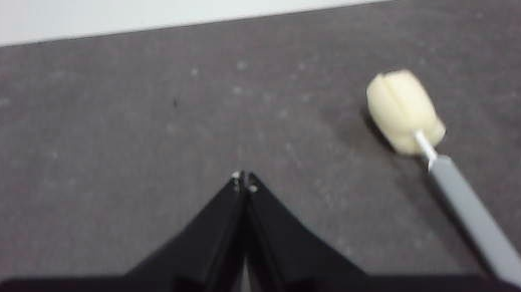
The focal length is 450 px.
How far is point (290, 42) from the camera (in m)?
0.673
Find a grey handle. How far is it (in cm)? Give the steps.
Pixel: (490, 239)
Edges: (484, 256), (507, 239)
Size in pixels = sqrt((507 - 484)^2 + (256 - 239)^2) = 29 px
Real size ≈ 1.9 cm
Distance from the camera = focal length * real size / size in pixels = 450 * 1.9 / 29 = 29.5 cm
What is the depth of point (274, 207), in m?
0.108
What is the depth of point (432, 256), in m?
0.315
